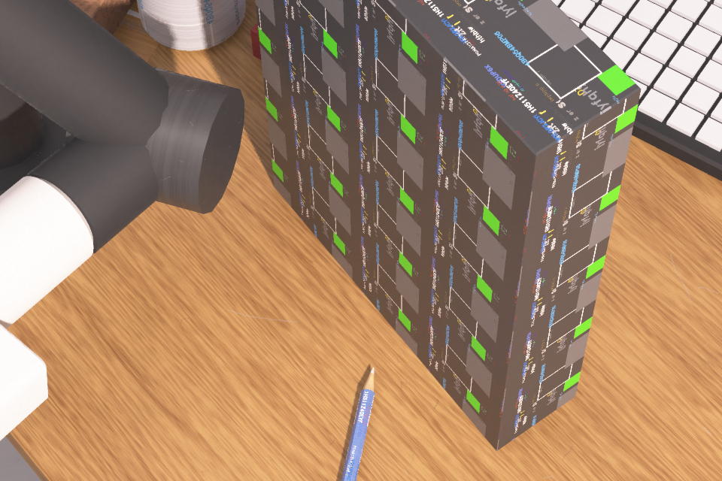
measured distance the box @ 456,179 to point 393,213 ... 10 centimetres
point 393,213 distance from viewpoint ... 85 centimetres
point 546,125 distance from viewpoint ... 68 centimetres
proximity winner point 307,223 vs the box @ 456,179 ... the box @ 456,179
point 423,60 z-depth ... 72 centimetres
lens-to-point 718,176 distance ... 100 centimetres
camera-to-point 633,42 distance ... 104 centimetres
